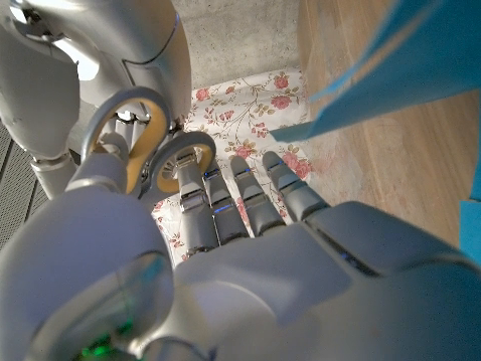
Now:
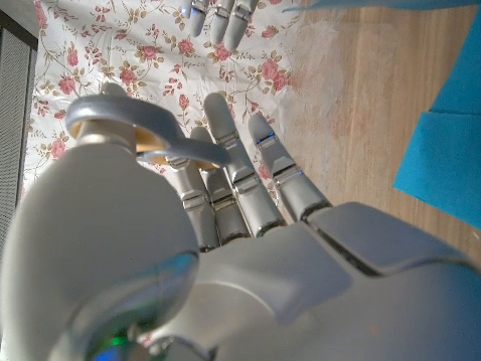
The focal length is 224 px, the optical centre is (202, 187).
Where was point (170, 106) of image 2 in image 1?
hidden
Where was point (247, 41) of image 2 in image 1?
[263, 141]
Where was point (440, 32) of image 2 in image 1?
[442, 121]
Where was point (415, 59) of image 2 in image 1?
[427, 147]
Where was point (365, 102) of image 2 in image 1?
[392, 188]
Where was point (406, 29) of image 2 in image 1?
[407, 120]
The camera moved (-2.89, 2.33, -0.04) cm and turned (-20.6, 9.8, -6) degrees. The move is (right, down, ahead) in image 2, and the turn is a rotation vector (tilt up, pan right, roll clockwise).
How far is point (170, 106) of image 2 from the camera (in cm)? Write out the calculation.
Match in image 1: hidden, so can't triangulate
Estimated depth ≈ 72.8 cm
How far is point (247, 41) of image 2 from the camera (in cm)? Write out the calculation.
Match in image 1: (263, 141)
Lens distortion: small, but non-square pixels can throw off triangulation
Estimated depth ≈ 72.6 cm
